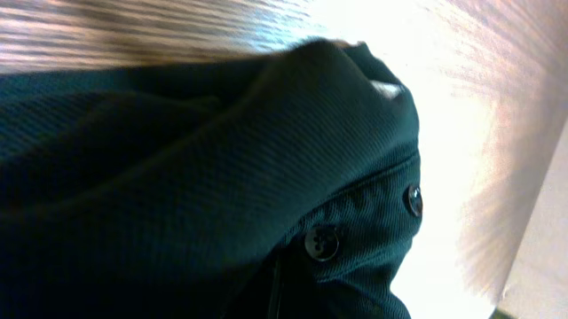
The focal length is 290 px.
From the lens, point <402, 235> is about 111 mm away.
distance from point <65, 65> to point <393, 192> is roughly 107 mm
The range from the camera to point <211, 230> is 69 mm.
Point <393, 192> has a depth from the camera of 109 mm.
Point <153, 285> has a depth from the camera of 69 mm.
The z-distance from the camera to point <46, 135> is 63 mm.
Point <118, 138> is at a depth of 69 mm.
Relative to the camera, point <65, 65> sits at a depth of 64 mm.
